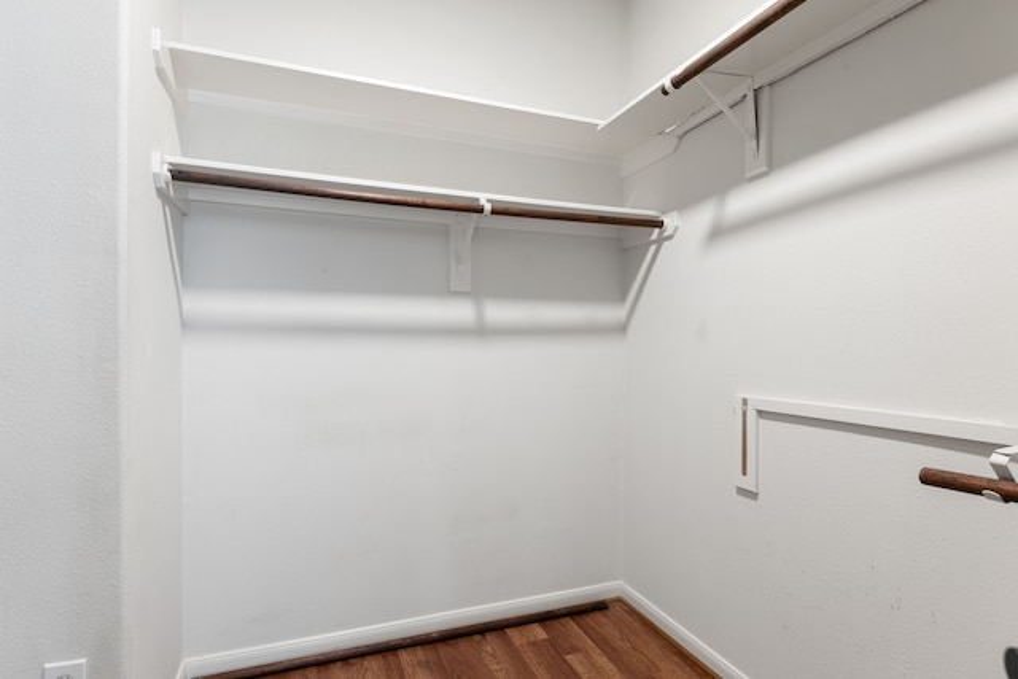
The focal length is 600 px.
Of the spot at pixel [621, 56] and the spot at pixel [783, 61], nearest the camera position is the spot at pixel [783, 61].
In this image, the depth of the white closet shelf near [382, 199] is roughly one hundred ninety-six centimetres.
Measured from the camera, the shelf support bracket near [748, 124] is one hundred ninety-one centimetres away.
